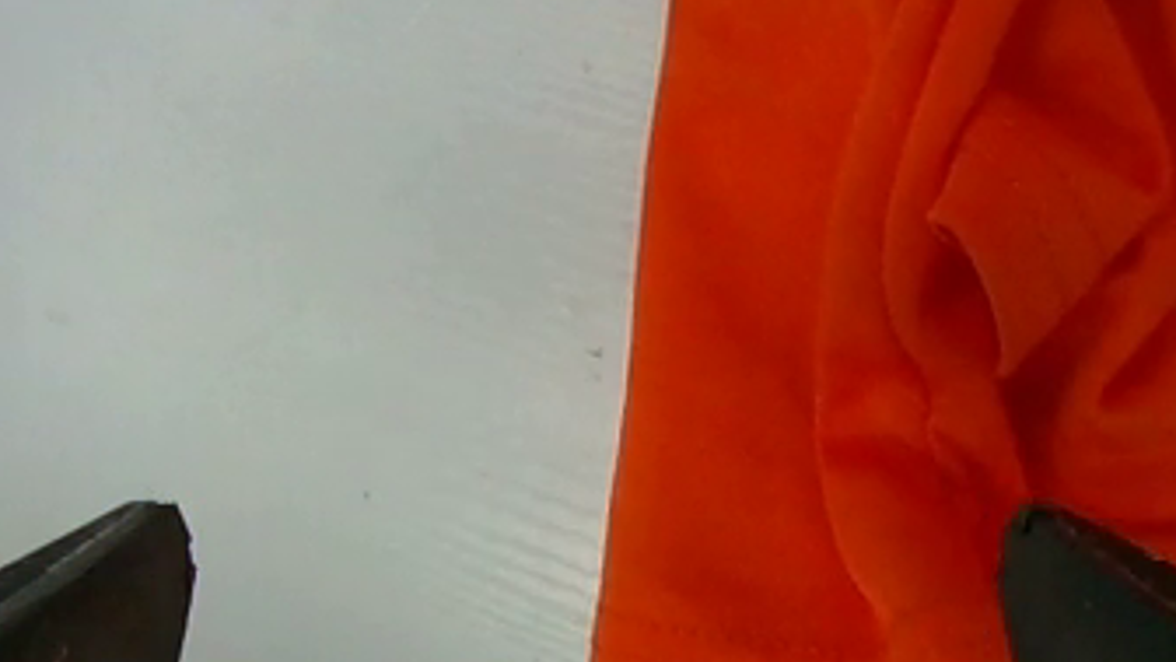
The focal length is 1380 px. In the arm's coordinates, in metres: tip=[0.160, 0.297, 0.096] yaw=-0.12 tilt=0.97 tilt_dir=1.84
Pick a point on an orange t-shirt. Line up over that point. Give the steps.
Orange t-shirt: at (1125, 141)
Where the gripper would land: (837, 482)
Offset right in the picture ≈ 0.045 m
Offset up in the picture ≈ 0.049 m
Picture right, in the arm's axes = (cos(yaw), sin(yaw)) = (cos(-0.12), sin(-0.12)) = (0.993, -0.120)
Picture up, in the arm's axes = (-sin(yaw), cos(yaw)) = (0.120, 0.993)
Move = offset right * picture right + offset up * picture up = 0.045 * (0.993, -0.120) + 0.049 * (0.120, 0.993) = (0.051, 0.043) m
Goal = tip + move = (0.160, 0.297) + (0.051, 0.043) = (0.211, 0.340) m
Distance to move = sqrt(0.051^2 + 0.043^2) = 0.067 m
Lined up already (within 0.02 m)? 0.067 >= 0.02, so no
